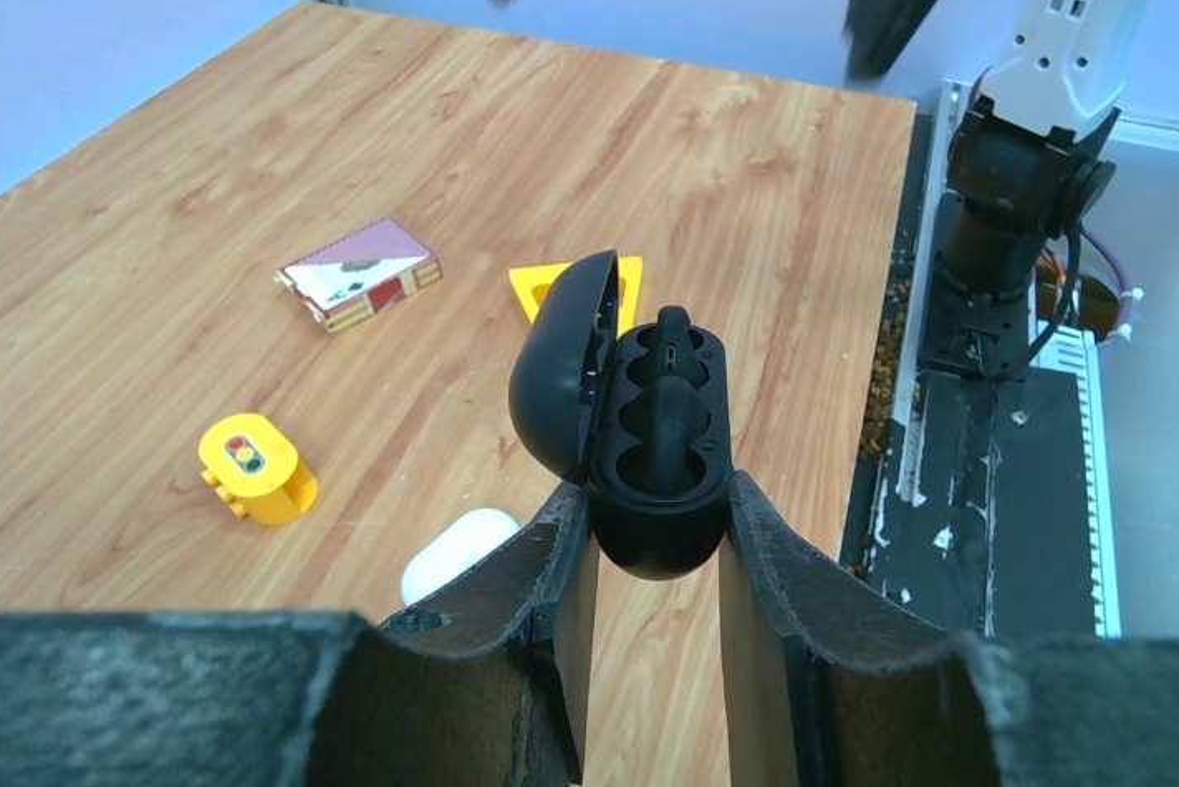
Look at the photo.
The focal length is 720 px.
How long would the yellow toy block located at [262, 481] be if I held it up to a ruler?
Options: 0.04 meters | 0.07 meters | 0.12 meters | 0.19 meters

0.07 meters

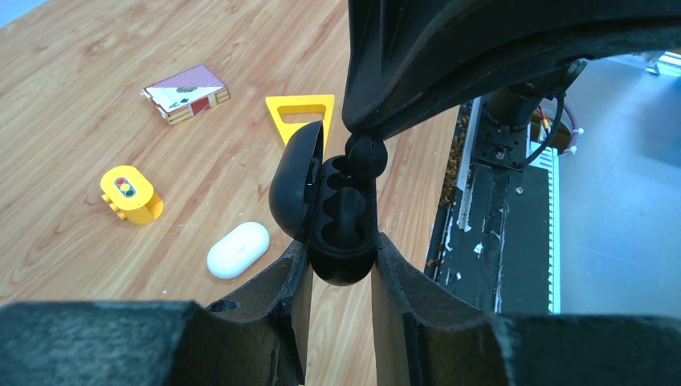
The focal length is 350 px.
How long would the white pill-shaped charging case located at [234, 252] be if I held it up to a ruler?
Options: 0.03 meters | 0.07 meters | 0.05 meters

0.07 meters

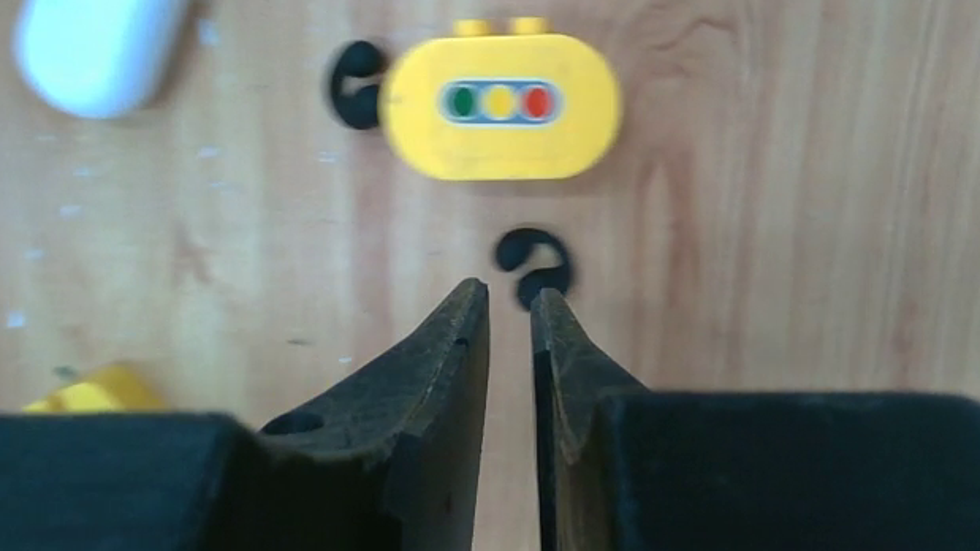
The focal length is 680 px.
How long would the yellow toy located at [497, 102] be if I held it up to a ruler?
Options: 0.12 meters | 0.04 meters | 0.06 meters | 0.21 meters

0.06 meters

